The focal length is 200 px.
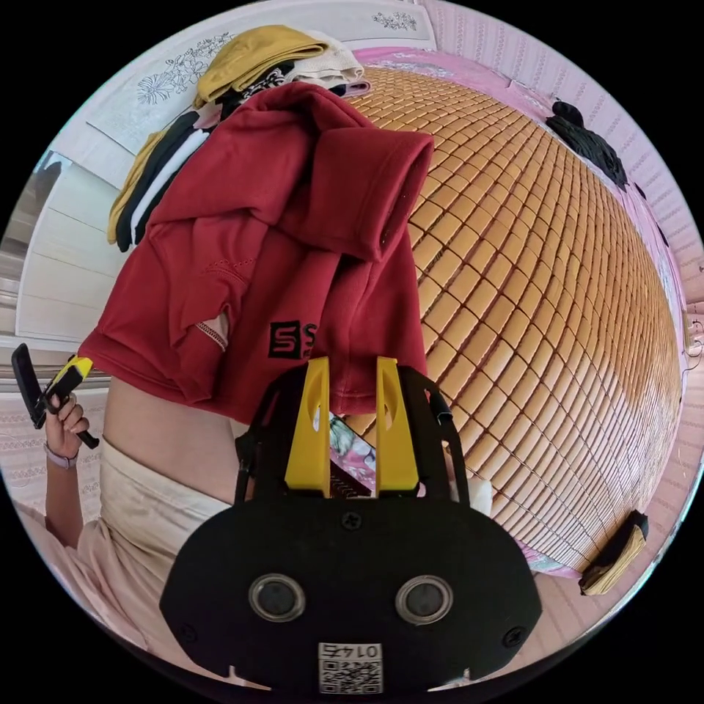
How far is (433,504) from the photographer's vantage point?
0.046 meters

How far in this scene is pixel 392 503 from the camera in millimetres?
48

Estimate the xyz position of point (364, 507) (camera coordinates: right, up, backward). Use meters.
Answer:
(0.003, -0.040, -0.047)

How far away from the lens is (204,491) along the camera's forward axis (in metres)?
0.190

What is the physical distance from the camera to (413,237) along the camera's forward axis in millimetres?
169

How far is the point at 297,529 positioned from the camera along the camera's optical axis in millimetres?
41

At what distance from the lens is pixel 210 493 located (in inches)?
7.70

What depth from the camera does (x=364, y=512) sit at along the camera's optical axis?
0.150ft

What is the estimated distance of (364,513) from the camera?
45 millimetres

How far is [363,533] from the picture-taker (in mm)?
41
